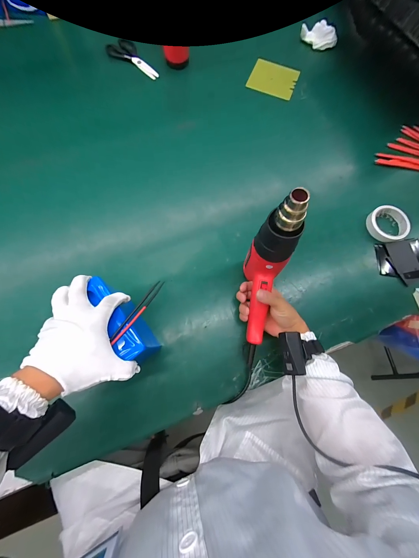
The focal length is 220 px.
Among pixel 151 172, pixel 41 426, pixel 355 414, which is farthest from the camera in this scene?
pixel 151 172

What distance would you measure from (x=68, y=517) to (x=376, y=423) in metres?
0.53

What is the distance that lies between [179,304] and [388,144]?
0.71 meters

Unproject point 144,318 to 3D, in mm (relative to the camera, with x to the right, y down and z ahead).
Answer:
(-134, 82, 458)

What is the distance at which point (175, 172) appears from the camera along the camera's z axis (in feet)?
1.91

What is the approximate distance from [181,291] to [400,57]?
0.88 m

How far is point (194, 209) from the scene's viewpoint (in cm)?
55.0

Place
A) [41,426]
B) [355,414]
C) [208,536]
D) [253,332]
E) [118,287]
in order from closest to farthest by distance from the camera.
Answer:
[208,536], [41,426], [355,414], [253,332], [118,287]

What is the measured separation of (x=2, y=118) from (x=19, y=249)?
404 mm

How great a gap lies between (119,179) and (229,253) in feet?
1.14

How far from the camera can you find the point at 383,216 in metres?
0.56

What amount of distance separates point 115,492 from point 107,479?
0.03m

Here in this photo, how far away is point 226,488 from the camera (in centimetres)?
28.2

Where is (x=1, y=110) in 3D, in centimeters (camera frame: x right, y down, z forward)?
(-57.1, -46.4, 61.1)

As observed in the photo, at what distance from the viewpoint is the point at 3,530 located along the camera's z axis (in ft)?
2.24

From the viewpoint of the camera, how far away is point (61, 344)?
0.915ft

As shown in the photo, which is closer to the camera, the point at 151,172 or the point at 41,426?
the point at 41,426

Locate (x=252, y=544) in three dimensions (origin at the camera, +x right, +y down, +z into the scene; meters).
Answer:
(0.040, 0.246, 0.206)

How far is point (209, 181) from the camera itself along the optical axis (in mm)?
575

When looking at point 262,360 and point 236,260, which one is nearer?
point 262,360

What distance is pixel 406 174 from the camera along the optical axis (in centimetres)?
58.5

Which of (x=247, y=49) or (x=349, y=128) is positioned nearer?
(x=349, y=128)

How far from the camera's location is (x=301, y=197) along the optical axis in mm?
254
